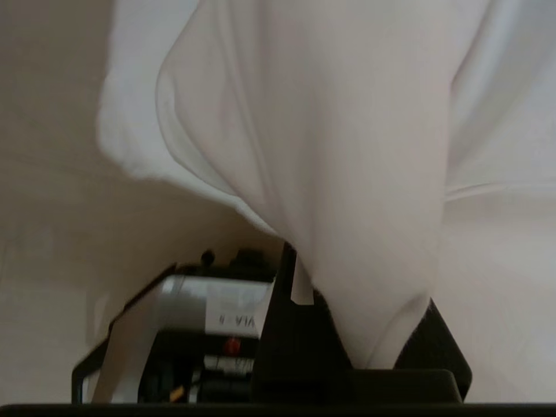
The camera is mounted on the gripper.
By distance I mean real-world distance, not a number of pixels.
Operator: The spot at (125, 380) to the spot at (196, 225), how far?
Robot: 360 mm
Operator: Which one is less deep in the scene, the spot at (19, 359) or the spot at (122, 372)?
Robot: the spot at (122, 372)
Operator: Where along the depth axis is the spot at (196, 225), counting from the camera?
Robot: 901 mm
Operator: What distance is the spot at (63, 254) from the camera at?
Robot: 937 mm
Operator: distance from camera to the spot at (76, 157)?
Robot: 905 mm
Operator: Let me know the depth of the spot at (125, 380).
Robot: 650 mm
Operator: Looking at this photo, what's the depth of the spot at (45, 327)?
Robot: 972 mm
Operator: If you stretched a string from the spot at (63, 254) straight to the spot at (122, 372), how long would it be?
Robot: 412 mm
